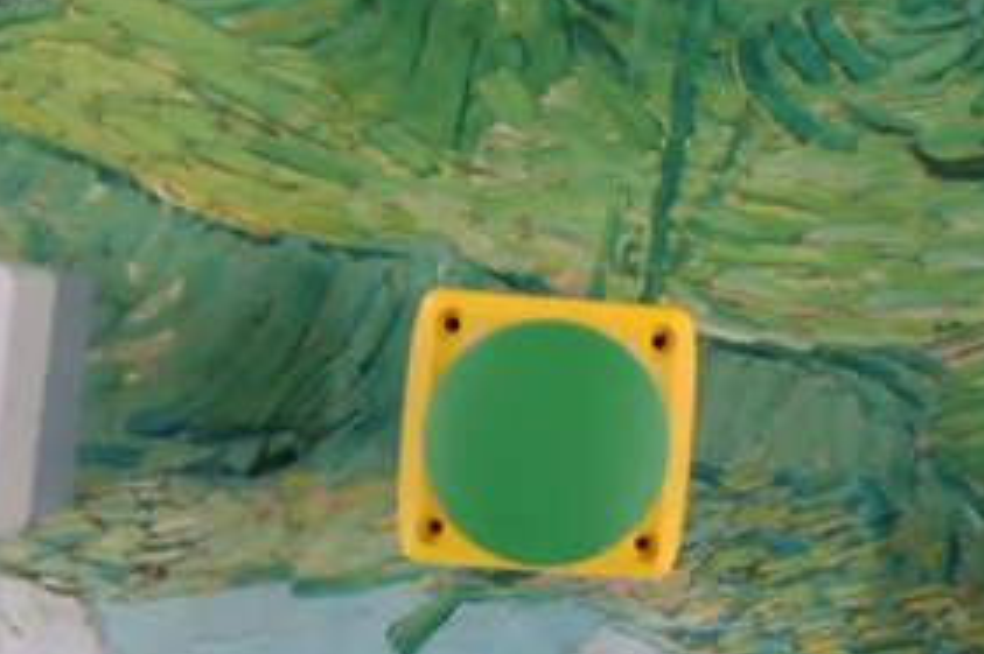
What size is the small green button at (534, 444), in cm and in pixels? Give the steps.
Actual size ≈ 5.9 cm
Opposite edges: (425, 444), (667, 444)
Size in the image = 667 − 425 = 242 px
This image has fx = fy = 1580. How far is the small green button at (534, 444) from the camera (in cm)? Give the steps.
Distance from the camera = focal length × actual size ÷ size in the image = 1580 × 5.9 ÷ 242 = 38.5 cm
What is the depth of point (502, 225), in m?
0.469
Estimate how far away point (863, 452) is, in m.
0.473
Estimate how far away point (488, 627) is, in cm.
46.9
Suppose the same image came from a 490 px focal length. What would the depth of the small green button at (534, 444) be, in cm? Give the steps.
Distance from the camera = focal length × actual size ÷ size in the image = 490 × 5.9 ÷ 242 = 11.9 cm
